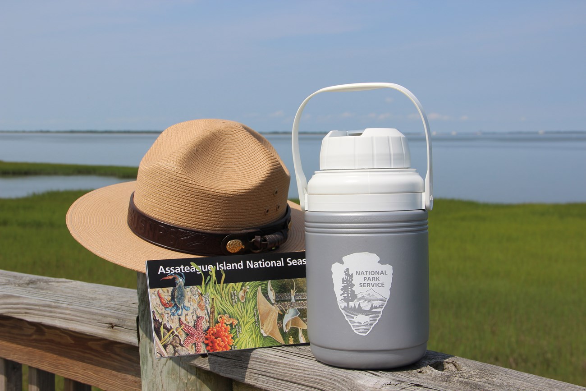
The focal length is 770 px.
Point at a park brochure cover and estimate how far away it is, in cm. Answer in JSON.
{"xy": [227, 303], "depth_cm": 85.9}
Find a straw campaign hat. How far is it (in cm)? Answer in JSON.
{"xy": [194, 200], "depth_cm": 87.7}
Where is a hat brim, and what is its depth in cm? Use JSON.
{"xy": [122, 242], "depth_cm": 93.5}
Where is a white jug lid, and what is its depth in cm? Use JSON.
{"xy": [365, 150], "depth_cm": 77.0}
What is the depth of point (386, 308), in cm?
77.4
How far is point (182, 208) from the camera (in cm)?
88.1
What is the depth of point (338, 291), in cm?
77.6
